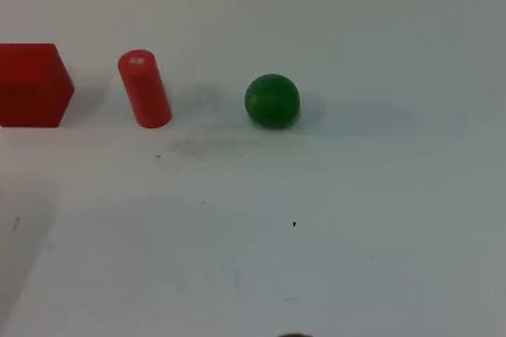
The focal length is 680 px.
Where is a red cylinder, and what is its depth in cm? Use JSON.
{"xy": [139, 76], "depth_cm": 52.2}
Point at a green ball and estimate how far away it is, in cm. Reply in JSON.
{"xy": [271, 94], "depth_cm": 53.6}
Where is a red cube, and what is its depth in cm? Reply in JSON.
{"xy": [30, 88], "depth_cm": 53.5}
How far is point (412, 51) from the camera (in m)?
0.624
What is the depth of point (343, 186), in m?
0.518
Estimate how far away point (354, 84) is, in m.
0.597
